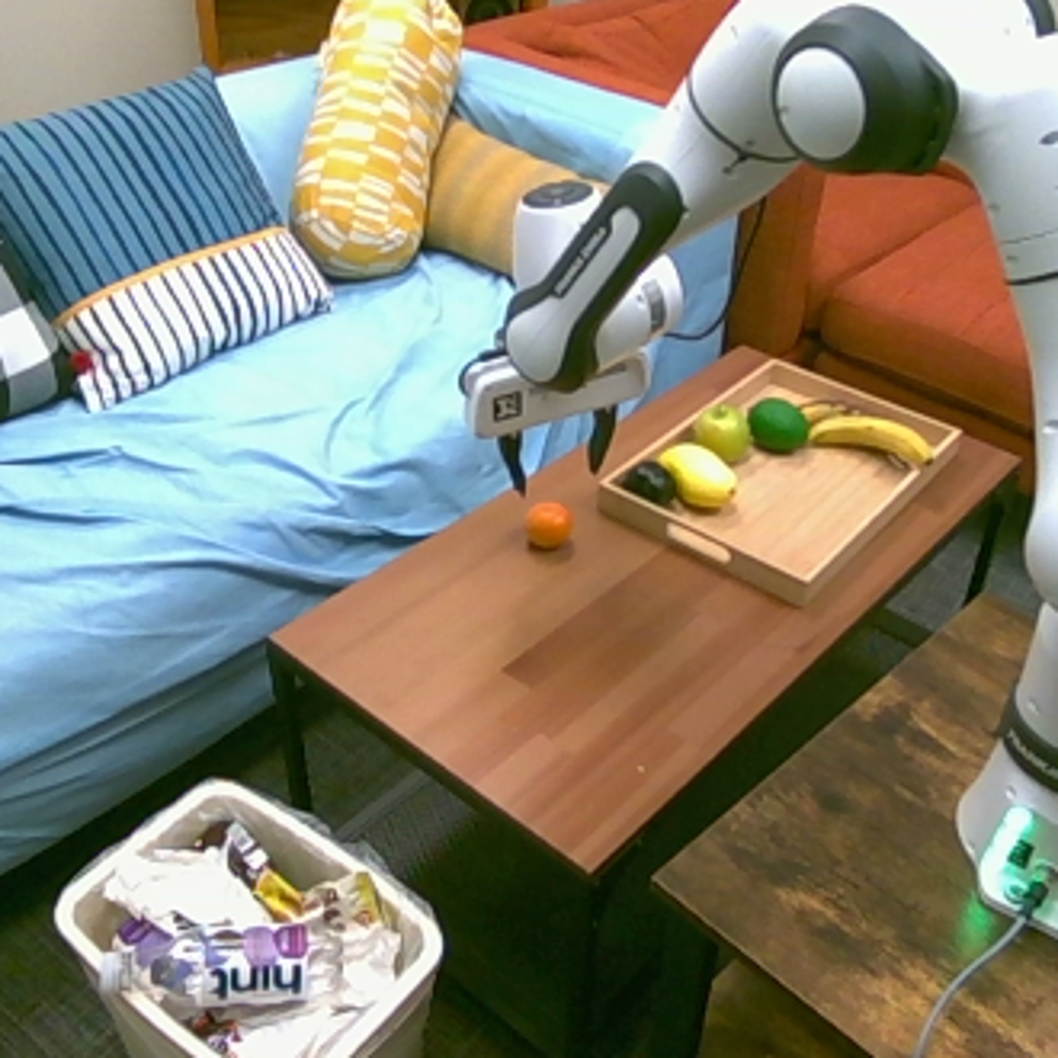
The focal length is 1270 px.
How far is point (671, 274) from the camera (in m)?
1.154
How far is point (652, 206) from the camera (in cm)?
97.3
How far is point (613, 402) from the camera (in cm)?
134.2
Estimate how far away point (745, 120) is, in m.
0.916
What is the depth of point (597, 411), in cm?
135.1
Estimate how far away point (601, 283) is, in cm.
103.5
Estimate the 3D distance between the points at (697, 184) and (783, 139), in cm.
7.4
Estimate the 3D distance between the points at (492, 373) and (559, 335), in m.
0.194
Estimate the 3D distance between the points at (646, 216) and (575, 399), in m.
0.361
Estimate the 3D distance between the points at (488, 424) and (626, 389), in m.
0.155
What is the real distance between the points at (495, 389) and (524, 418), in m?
0.054
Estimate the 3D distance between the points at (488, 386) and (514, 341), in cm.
15.3
